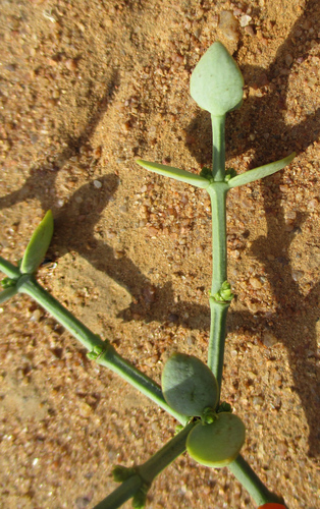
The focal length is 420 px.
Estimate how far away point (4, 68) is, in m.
0.152
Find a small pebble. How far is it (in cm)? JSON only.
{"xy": [228, 25], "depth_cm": 15.5}
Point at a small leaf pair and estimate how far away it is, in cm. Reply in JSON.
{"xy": [202, 402], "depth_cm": 10.9}
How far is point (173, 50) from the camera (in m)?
0.158
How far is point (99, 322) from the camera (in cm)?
15.7
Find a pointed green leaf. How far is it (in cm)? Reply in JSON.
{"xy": [217, 81], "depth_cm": 12.5}
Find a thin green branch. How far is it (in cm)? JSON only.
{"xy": [218, 280], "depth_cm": 12.7}
